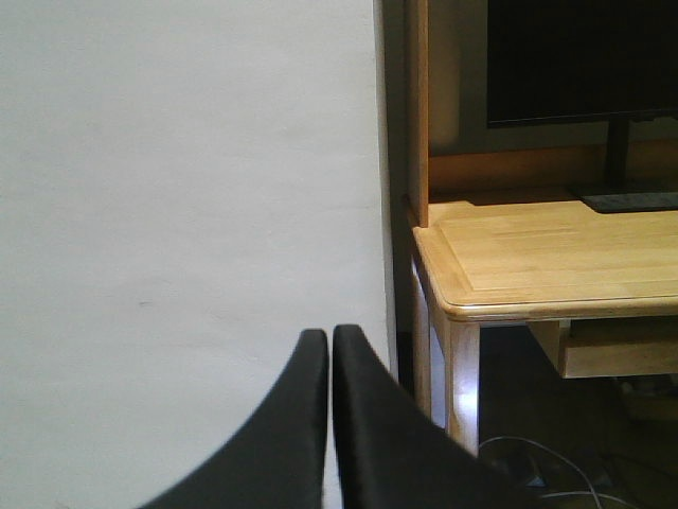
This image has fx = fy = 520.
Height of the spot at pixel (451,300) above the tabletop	0.0 inches
